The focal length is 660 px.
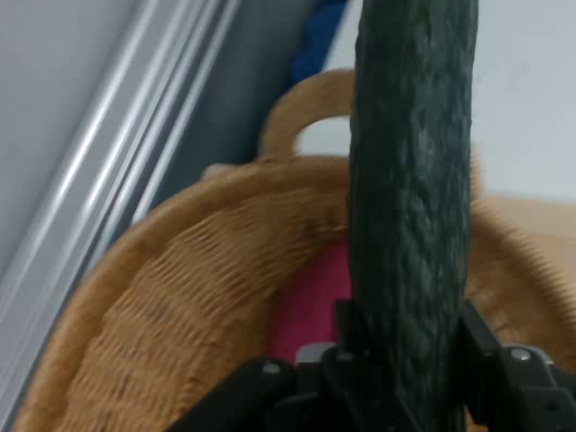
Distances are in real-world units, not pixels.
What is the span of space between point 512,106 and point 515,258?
5.78 inches

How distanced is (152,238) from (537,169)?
9.09 inches

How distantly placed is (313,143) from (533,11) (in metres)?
0.17

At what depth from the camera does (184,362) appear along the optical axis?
1.166 ft

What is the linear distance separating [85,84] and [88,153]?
6.3 cm

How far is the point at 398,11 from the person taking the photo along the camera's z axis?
146 millimetres

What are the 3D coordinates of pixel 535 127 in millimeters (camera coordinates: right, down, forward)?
(153, -55, 408)

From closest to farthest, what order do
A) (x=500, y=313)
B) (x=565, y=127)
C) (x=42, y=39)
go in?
(x=500, y=313) < (x=565, y=127) < (x=42, y=39)

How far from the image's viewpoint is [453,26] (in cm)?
14.6

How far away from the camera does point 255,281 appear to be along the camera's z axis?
364 millimetres

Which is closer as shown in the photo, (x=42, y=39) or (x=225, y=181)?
(x=225, y=181)

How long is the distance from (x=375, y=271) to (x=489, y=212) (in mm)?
189

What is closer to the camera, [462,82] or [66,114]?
[462,82]

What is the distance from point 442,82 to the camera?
146 mm

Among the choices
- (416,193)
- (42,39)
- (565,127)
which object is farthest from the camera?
(42,39)

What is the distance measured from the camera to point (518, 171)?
0.40 m

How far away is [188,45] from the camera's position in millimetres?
543

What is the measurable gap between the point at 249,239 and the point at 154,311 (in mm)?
62

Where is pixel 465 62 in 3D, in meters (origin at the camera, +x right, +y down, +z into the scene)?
(0.040, -0.035, 0.149)

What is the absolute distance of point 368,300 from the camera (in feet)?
0.49

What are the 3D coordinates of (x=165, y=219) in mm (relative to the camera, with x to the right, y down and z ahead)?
(-63, 2, 340)

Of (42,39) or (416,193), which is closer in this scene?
(416,193)

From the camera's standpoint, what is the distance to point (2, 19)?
1.498 ft
